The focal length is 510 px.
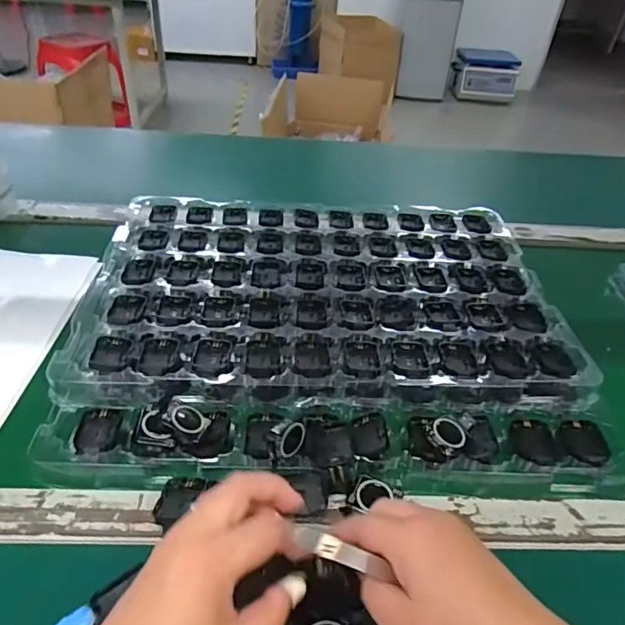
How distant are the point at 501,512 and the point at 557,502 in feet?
0.163

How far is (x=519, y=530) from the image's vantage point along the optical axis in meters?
0.388

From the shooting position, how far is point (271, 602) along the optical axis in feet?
0.885

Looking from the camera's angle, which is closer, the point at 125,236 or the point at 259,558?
the point at 259,558

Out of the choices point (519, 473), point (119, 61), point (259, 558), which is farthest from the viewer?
point (119, 61)

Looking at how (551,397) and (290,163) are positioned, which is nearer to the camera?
(551,397)

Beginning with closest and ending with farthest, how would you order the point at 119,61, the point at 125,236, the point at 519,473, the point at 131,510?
1. the point at 131,510
2. the point at 519,473
3. the point at 125,236
4. the point at 119,61

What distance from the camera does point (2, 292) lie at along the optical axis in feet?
1.901

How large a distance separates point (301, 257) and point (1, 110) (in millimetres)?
1136

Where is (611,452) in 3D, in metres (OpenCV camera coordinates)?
(0.256, 0.119, 0.432)

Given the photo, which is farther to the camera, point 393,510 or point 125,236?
point 125,236

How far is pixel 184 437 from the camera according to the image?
41.5cm

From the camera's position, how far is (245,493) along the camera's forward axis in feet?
0.940

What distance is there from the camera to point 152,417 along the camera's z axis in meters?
0.417

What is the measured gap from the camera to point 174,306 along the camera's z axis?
0.521 metres

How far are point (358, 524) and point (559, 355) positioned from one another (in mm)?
312

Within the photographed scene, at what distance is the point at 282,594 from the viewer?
0.908 feet

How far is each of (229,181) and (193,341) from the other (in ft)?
4.813

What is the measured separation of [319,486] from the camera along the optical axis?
393 millimetres

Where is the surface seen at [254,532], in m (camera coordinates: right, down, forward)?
(-0.030, 0.115, 0.265)

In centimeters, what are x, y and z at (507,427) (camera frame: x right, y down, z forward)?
(17.6, 10.3, 45.5)

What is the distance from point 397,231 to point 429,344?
0.717 ft

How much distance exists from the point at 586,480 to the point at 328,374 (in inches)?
9.21
